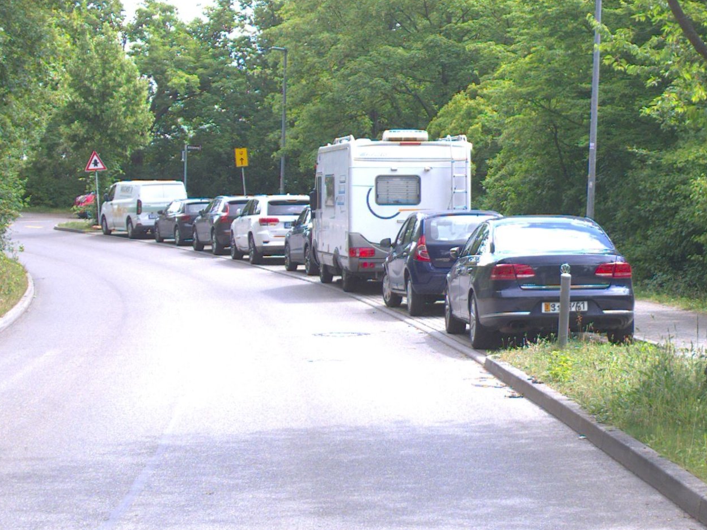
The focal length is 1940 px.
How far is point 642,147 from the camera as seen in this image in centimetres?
3604

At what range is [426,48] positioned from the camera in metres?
58.4

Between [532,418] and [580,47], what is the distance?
87.1 ft

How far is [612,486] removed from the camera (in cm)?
1108

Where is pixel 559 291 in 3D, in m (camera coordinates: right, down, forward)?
(2.20, 0.28, 20.60)

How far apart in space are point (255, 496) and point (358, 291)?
2486 cm

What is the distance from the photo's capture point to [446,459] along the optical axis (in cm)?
1245

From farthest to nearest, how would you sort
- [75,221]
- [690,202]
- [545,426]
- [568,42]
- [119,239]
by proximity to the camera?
[75,221]
[119,239]
[568,42]
[690,202]
[545,426]

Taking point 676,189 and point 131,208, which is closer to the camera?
point 676,189

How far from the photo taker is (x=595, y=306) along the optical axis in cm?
2063

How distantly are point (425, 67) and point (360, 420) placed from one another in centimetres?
5075

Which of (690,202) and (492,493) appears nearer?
(492,493)

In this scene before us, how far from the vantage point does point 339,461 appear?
1244cm

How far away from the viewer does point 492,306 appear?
21500mm

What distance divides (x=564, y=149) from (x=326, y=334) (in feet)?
62.8

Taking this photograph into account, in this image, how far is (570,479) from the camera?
37.5 ft

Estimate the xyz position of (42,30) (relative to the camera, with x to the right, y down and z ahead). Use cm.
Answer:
(-457, -342, 2867)

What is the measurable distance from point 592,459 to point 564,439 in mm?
1226

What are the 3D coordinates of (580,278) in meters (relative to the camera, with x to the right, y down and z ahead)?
(2.22, 0.13, 18.96)

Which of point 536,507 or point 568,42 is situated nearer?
point 536,507

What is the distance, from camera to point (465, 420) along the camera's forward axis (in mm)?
14871

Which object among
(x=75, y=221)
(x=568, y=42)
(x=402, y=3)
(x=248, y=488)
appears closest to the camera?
(x=248, y=488)

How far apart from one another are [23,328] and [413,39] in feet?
113
